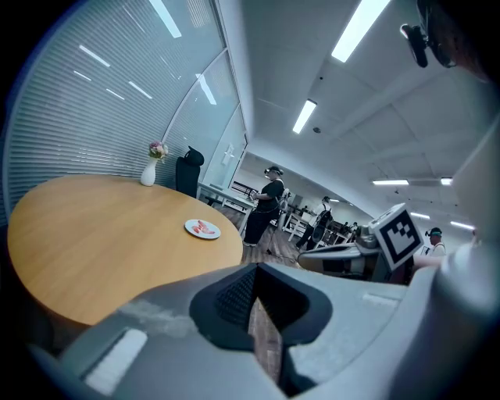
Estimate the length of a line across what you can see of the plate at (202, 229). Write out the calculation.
Actual size ≈ 15.6 cm
Opposite edges: (184, 223), (220, 235)
Size in the image = √((220 - 184)² + (235 - 223)²) = 38 px
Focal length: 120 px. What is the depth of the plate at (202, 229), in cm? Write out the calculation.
Depth = focal length × actual size / size in the image = 120 × 15.6 / 38 = 49.3 cm
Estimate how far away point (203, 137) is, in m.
1.440
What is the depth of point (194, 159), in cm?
118.7
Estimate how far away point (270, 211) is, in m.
1.974
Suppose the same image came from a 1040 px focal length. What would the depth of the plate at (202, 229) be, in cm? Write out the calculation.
Depth = focal length × actual size / size in the image = 1040 × 15.6 / 38 = 426.9 cm
